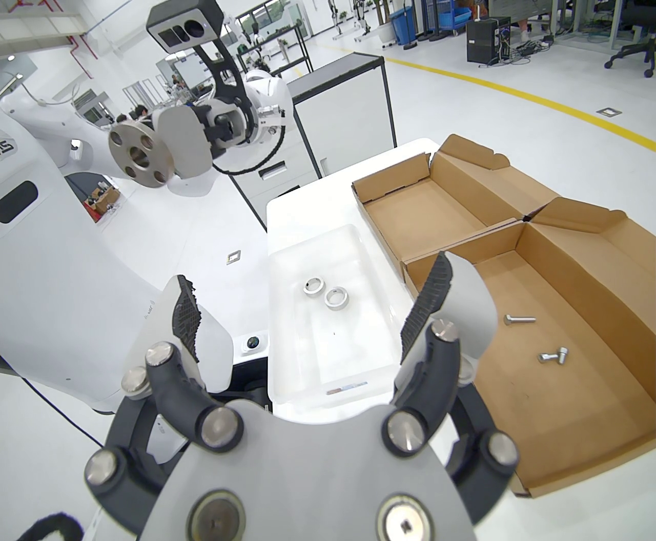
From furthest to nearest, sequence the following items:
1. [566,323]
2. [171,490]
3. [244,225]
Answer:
[244,225]
[566,323]
[171,490]

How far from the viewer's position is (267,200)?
1.198 m

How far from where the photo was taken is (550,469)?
0.786 feet

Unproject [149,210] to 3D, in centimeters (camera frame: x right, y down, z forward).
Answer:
(-258.7, -77.8, 376.2)

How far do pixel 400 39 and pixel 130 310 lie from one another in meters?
5.706

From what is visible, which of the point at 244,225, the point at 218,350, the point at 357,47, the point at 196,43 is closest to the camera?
the point at 196,43

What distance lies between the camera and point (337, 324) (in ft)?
1.534

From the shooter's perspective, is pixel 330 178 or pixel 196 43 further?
pixel 330 178

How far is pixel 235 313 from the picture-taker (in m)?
1.621

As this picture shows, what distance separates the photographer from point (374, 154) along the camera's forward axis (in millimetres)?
1111

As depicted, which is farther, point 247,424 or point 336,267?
point 336,267

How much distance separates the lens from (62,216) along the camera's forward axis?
315 millimetres

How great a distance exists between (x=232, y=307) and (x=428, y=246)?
57.25 inches

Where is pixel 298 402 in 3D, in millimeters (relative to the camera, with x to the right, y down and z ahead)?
(-32, 233, 399)

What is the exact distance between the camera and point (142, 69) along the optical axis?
16.574 ft

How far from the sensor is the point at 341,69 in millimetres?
929

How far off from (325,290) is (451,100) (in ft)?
9.827

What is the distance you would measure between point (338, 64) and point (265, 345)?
3.801 feet

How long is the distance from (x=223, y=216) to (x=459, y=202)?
250.5cm

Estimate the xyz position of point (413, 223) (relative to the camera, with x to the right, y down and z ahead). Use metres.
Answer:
(0.226, -0.088, 0.570)

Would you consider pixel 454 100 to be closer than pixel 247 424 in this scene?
No

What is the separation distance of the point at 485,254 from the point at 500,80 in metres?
3.200

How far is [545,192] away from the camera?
0.562 metres
